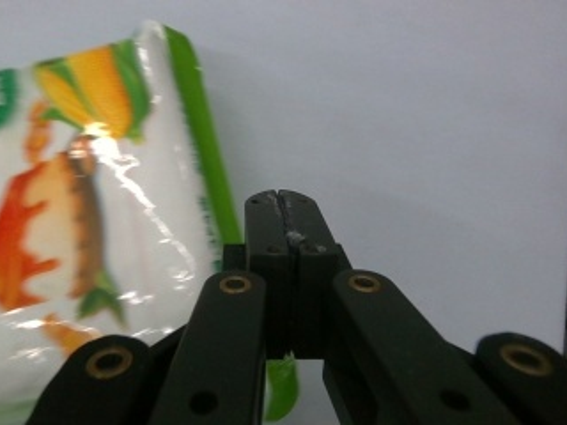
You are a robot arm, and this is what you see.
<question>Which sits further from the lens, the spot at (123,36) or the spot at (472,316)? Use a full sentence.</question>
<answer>Of the two, the spot at (472,316) and the spot at (123,36), the farther is the spot at (123,36).</answer>
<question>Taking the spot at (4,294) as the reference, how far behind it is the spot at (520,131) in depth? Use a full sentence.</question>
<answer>The spot at (520,131) sits deeper in the scene than the spot at (4,294), by 0.035 meters.</answer>
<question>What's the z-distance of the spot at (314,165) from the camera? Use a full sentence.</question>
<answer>Seen from the camera, the spot at (314,165) lies at a depth of 0.166 meters.</answer>
